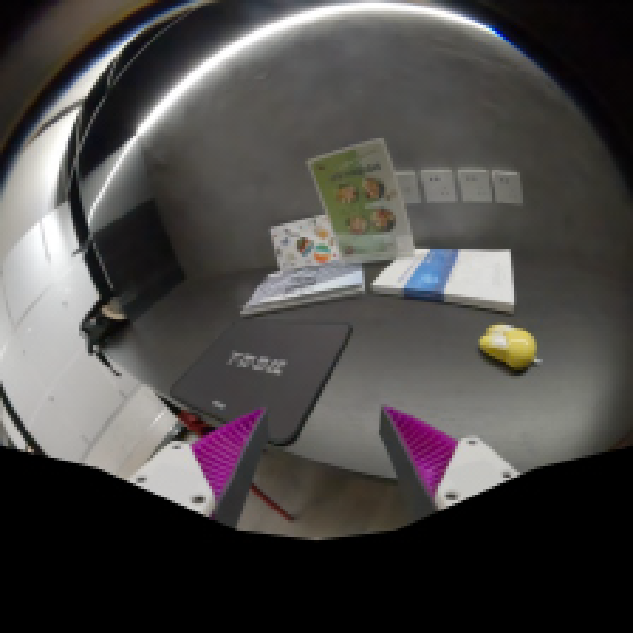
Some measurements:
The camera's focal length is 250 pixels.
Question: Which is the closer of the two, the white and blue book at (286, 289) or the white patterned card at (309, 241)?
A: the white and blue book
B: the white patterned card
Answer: A: the white and blue book

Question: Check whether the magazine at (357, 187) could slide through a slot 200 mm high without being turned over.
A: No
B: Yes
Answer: A: No

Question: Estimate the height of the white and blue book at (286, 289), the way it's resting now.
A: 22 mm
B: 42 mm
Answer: A: 22 mm

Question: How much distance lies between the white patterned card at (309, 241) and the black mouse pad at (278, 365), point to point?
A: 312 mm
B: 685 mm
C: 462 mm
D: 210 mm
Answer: C: 462 mm

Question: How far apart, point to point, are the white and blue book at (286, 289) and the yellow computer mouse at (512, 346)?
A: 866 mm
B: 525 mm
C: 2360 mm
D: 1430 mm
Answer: B: 525 mm

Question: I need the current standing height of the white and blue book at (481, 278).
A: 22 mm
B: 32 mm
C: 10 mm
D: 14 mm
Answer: B: 32 mm

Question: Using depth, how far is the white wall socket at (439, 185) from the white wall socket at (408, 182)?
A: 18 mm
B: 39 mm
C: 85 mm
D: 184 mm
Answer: C: 85 mm

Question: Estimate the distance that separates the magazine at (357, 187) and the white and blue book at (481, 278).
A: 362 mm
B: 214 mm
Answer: A: 362 mm

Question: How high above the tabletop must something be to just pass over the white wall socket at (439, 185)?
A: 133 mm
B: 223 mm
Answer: B: 223 mm

